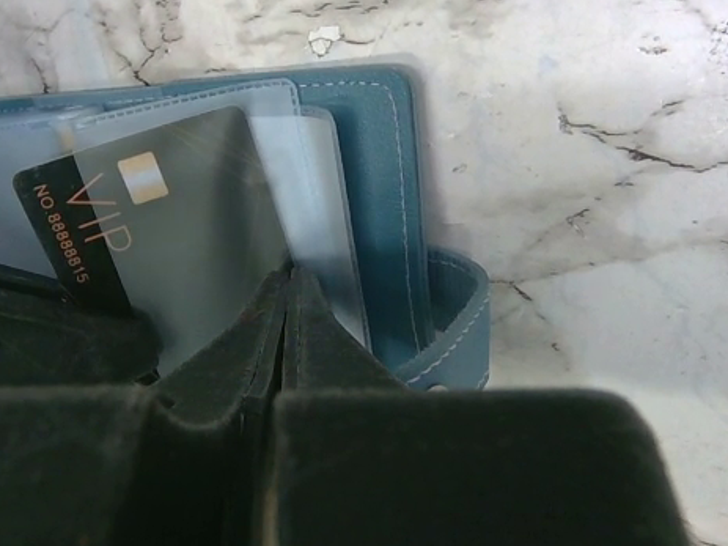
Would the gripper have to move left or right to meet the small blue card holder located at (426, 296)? right
